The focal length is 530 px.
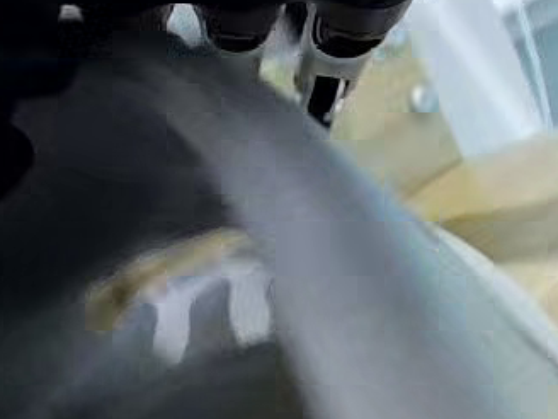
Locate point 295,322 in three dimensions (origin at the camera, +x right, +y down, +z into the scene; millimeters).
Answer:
(2, 15, 69)

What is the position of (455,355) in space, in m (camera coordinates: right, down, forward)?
(0.021, 0.018, 0.069)

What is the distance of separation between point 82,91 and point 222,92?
0.089 feet

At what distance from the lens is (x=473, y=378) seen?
0.068 meters

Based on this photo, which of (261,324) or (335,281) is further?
(261,324)

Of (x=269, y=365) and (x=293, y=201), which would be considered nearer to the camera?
(x=293, y=201)

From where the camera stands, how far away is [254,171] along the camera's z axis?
77mm

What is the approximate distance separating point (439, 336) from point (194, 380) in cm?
6.8

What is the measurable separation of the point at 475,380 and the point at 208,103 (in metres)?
0.054

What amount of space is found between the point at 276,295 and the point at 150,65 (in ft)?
0.144

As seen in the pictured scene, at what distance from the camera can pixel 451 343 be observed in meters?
0.069

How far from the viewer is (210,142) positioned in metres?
0.081

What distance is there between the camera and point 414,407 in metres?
0.064

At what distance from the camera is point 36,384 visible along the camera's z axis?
0.364 ft

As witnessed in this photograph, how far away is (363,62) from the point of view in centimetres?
14.2

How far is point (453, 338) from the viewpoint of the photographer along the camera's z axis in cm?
7.0

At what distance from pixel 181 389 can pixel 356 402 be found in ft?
0.211

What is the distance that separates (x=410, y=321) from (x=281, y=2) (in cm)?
6.4

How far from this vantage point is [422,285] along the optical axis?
0.073 m

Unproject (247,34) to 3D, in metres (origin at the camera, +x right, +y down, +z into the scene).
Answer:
(-0.007, -0.037, 0.120)
